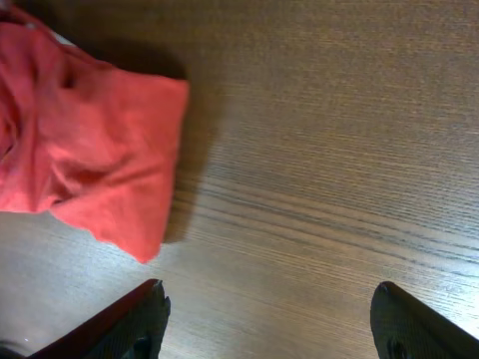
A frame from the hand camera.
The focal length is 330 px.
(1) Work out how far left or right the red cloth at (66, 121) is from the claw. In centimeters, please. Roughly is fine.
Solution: The left/right gap between the gripper fingers and the red cloth at (66, 121) measures 14 cm to the left.
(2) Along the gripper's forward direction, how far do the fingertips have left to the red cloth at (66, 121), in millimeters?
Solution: Moving straight along its axis, the tool tip reaches the level of the red cloth at (66, 121) after 144 mm.
